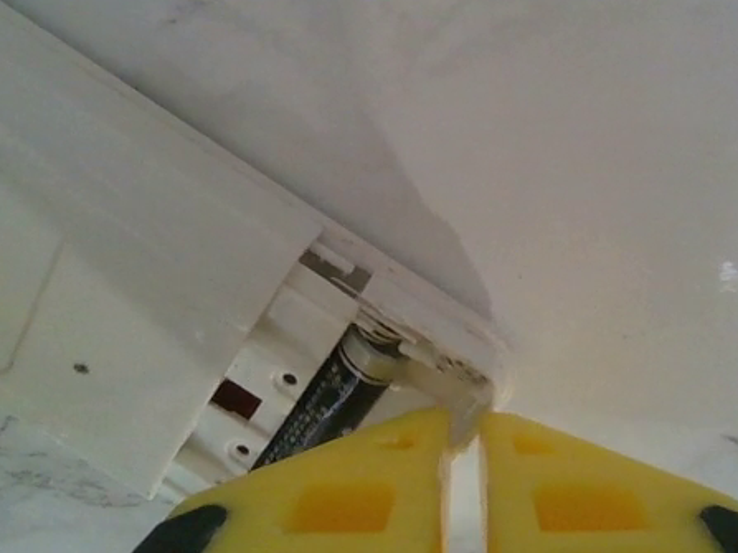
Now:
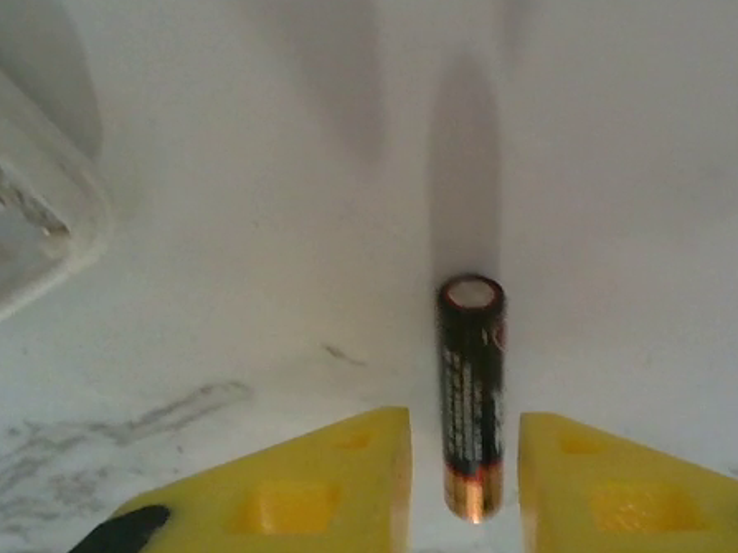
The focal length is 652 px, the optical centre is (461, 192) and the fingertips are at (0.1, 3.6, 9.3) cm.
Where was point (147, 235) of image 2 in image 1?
[541, 367]
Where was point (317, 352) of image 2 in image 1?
[722, 443]
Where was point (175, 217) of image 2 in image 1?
[558, 347]
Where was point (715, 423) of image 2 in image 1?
out of view
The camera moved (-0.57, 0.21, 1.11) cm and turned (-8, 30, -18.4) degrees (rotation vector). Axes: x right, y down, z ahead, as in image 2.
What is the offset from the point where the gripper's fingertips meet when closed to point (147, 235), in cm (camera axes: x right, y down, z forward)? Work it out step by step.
Match in image 1: (541, 367)
Lens distortion: small
With the camera's turn undone = (541, 367) rotated by (8, -30, 18.4) degrees = (141, 243)
Parallax in y = 243 - 235 = 8 px, too small to triangulate
Depth by eye ~ 8.4 cm
Right of the camera = (x - centre x) * depth / focal length = (147 - 461) * 8.4 / 652 = -4.0 cm
Down from the camera = (y - centre y) * depth / focal length = (235 - 192) * 8.4 / 652 = 0.6 cm
From the fingertips = (right, down, depth) - fingertips = (-4.0, 0.6, 8.4) - (0.1, 3.6, 9.3) = (-4.1, -3.0, -0.9) cm
Would the fingertips close on that exact spot? no
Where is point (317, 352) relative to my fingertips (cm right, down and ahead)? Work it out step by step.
Match in image 1: (722, 443)
Lens distortion: small, but the parallax is too slight for a reliable depth
Depth by eye ~ 9.8 cm
Right of the camera = (x - centre x) * depth / focal length = (317 - 461) * 9.8 / 652 = -2.2 cm
Down from the camera = (y - centre y) * depth / focal length = (352 - 192) * 9.8 / 652 = 2.4 cm
From the fingertips = (right, down, depth) - fingertips = (-2.2, 2.4, 9.8) - (0.1, 3.6, 9.3) = (-2.3, -1.2, 0.5) cm
Would the fingertips close on that exact spot? maybe
